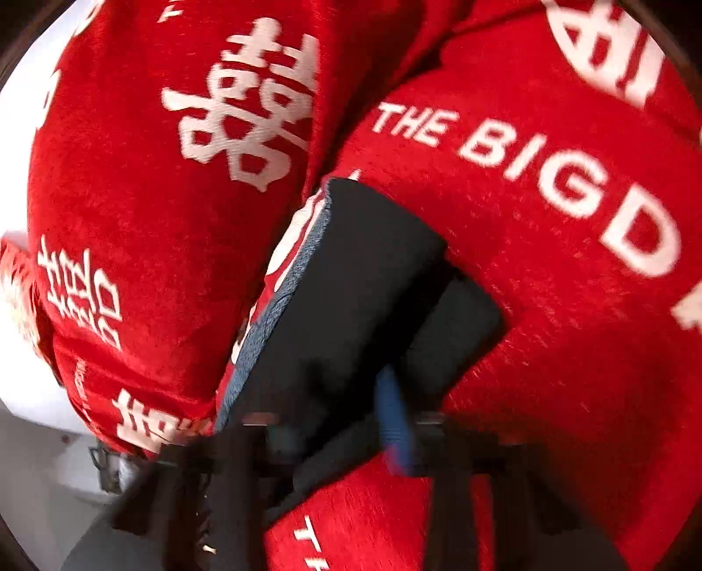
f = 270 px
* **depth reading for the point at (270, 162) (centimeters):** 25.2
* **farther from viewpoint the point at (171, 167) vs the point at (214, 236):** point at (214, 236)
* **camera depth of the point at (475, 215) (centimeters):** 11.4
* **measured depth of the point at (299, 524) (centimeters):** 16.2
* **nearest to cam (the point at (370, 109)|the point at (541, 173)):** point at (541, 173)
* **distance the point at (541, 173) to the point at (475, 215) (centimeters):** 4.0
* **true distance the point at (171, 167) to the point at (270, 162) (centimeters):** 11.4
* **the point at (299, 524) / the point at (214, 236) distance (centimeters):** 31.0
